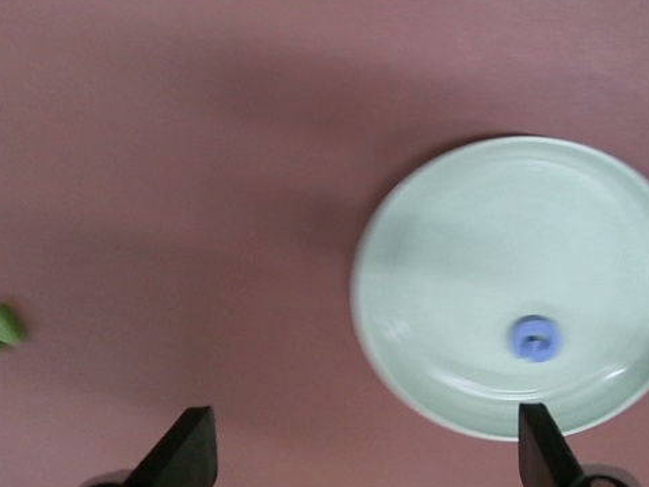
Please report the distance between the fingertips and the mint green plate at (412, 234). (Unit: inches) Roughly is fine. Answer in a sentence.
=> The Euclidean distance from the gripper fingertips to the mint green plate is 7 inches.
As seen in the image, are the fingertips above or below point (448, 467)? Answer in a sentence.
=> In the image, the fingertips are above point (448, 467).
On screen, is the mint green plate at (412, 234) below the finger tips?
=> No.
